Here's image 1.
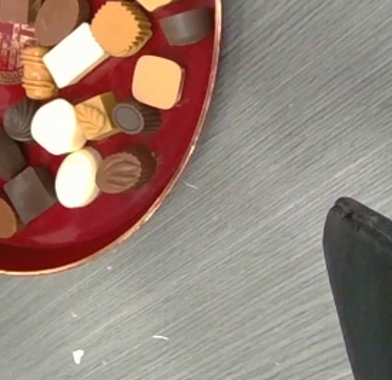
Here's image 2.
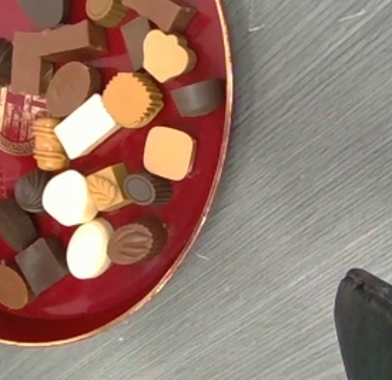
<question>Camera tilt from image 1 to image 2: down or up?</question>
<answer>Up</answer>
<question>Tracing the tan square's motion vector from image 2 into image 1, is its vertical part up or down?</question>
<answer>Up</answer>
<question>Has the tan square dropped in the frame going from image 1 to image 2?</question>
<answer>Yes</answer>
